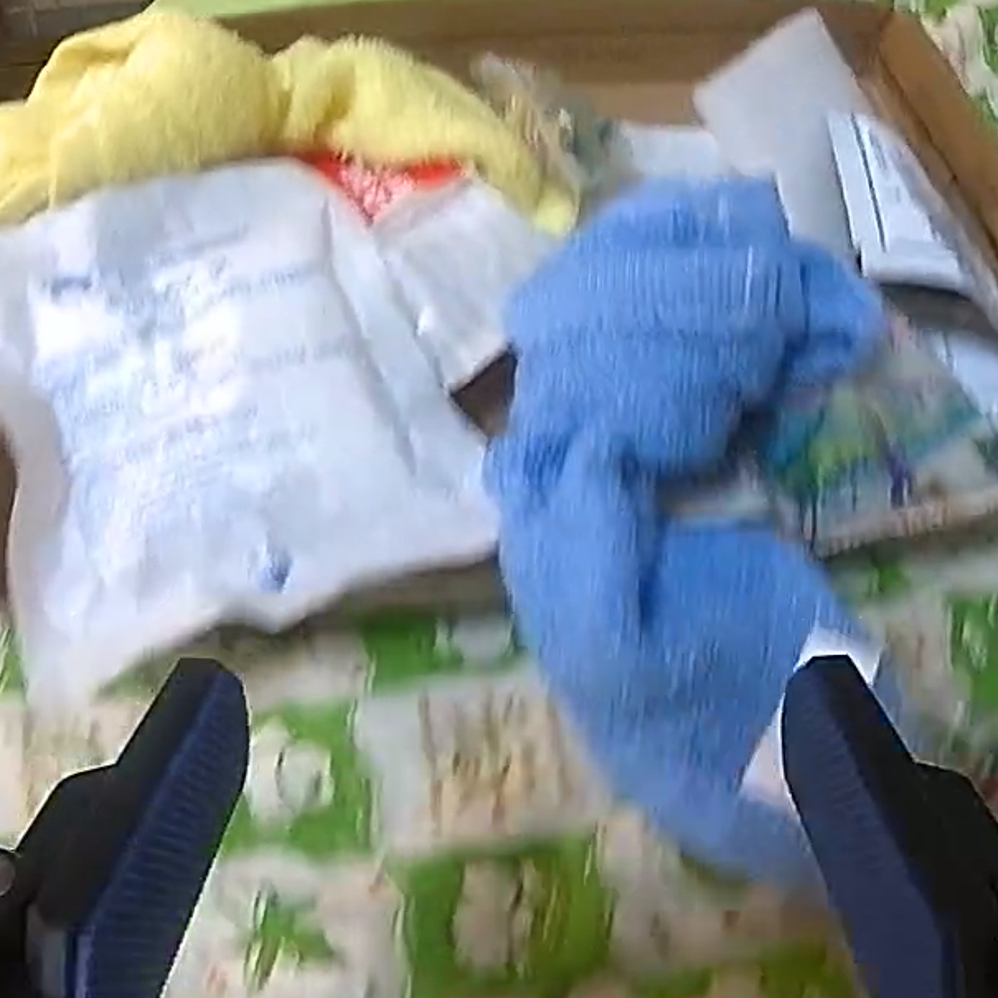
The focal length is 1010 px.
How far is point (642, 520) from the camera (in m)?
0.190
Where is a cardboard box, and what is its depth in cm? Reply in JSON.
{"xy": [630, 53], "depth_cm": 32.3}
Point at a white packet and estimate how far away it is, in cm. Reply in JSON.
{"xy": [200, 365], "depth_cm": 21.4}
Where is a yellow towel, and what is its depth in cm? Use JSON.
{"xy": [136, 98], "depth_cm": 24.0}
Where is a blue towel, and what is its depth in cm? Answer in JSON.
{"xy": [687, 305], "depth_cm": 19.8}
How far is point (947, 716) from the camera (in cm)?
19.9
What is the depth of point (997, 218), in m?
0.291
